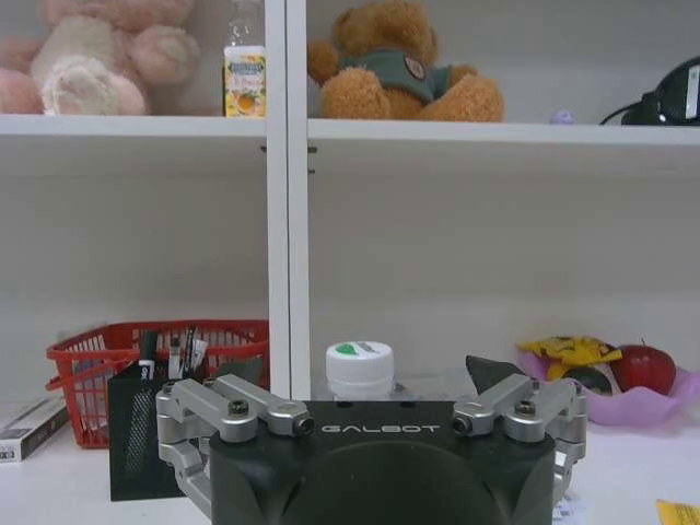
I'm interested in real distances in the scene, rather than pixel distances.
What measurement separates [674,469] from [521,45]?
596 millimetres

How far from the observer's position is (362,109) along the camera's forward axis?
16.41 inches

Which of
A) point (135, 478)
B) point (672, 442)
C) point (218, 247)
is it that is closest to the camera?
point (135, 478)

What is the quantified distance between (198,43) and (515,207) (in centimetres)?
53.3

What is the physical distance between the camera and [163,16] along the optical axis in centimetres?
52.3

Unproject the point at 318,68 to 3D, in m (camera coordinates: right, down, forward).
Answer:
(-0.032, -0.247, 0.530)

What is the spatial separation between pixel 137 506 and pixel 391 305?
41.4cm

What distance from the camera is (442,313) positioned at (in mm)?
670

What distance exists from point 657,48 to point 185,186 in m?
0.769

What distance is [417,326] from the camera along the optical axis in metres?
0.668

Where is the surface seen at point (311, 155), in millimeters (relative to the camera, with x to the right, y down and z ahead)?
(-38, -126, 486)

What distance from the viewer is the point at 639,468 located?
43.0cm

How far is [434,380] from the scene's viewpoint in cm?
65.1

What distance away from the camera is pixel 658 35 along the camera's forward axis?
67.3 cm

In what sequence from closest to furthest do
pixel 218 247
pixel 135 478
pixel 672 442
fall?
pixel 135 478 → pixel 672 442 → pixel 218 247

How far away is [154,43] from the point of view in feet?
1.576

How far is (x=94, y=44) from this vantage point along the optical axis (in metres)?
0.485

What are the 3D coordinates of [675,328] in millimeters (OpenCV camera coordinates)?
(551, 103, 705)

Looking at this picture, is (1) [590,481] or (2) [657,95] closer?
(1) [590,481]

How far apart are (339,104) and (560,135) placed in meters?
0.222

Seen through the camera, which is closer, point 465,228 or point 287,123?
point 287,123

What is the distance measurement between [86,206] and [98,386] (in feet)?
0.946
